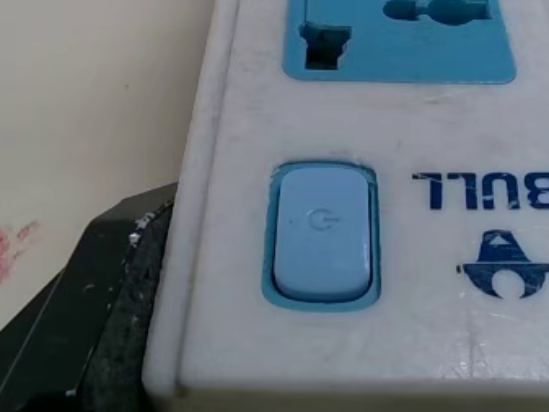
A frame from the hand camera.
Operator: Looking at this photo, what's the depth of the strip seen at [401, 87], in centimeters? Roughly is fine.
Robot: about 8cm
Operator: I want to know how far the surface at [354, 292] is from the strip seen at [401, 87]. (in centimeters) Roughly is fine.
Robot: about 3cm
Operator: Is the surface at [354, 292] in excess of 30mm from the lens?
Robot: yep
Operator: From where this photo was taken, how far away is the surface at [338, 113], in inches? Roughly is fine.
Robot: about 3in
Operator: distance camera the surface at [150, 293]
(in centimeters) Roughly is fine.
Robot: about 7cm
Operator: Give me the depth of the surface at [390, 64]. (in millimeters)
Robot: about 87mm
